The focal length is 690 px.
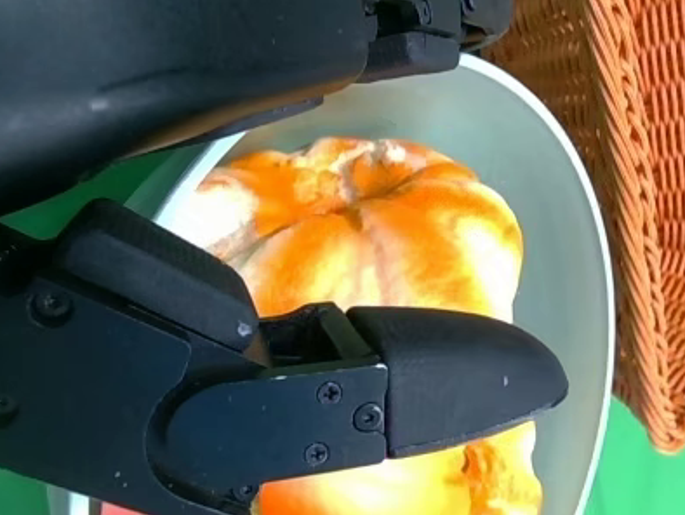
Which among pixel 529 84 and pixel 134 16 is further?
pixel 529 84

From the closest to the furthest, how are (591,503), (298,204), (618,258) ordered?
1. (298,204)
2. (618,258)
3. (591,503)

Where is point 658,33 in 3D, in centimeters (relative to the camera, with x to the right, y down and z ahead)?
(18.9, -13.4, 39.8)

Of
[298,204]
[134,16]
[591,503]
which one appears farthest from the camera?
[591,503]

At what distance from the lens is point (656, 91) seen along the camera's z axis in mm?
411

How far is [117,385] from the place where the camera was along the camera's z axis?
76 mm

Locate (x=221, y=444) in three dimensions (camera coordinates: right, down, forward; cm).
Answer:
(-1.4, 2.2, 8.2)

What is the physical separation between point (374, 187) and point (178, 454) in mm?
92

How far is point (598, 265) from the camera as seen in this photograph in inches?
7.66

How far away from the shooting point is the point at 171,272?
84mm

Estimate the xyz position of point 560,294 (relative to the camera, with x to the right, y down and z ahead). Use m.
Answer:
(0.066, 0.011, 0.205)

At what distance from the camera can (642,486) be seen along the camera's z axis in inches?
19.52

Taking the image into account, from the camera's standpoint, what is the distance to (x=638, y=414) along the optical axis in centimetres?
31.8

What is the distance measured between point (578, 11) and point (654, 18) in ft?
0.56

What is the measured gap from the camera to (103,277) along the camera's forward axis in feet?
0.27

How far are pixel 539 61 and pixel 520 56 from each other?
15 mm

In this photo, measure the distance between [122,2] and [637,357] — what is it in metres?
0.29

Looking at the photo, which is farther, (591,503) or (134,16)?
(591,503)

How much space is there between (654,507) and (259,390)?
53.1 cm

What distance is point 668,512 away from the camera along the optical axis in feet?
1.75

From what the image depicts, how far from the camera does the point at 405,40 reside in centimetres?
10.8

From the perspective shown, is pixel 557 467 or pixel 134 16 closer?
pixel 134 16

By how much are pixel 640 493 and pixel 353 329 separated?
0.48m
